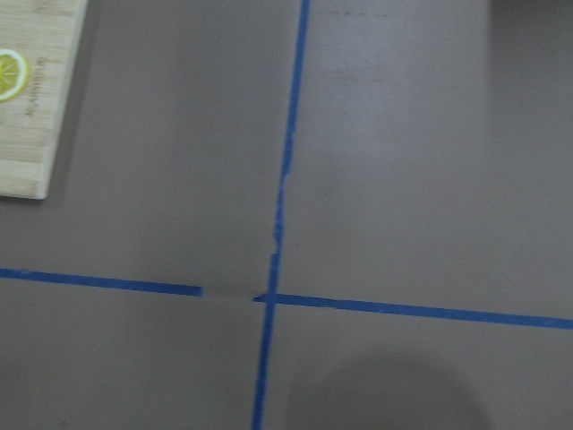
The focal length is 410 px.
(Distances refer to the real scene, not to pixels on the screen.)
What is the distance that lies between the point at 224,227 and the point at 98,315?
15.8 centimetres

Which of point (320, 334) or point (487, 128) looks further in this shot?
point (487, 128)

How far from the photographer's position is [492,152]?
447mm

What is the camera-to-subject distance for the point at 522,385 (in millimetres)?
411

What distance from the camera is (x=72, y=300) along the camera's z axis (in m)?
0.432

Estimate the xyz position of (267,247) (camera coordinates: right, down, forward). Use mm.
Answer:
(-21, 36, 436)

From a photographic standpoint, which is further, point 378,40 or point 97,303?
point 378,40

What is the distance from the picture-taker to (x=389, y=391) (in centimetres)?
41.2

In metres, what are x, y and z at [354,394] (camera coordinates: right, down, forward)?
(0.067, 0.180, 0.412)

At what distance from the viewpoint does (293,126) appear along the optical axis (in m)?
0.456

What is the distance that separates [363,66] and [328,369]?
1.079 ft

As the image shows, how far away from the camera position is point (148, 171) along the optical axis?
0.452m

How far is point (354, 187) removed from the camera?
1.458 ft

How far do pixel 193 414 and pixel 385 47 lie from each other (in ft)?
1.449

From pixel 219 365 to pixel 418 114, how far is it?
0.341 metres

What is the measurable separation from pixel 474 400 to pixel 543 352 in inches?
3.38

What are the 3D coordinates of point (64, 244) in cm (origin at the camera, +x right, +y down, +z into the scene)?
(-23.7, 3.2, 44.1)

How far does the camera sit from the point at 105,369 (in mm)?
420

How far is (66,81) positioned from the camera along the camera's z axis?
459 millimetres

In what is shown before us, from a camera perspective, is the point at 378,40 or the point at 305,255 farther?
the point at 378,40

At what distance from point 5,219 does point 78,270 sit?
0.100 metres
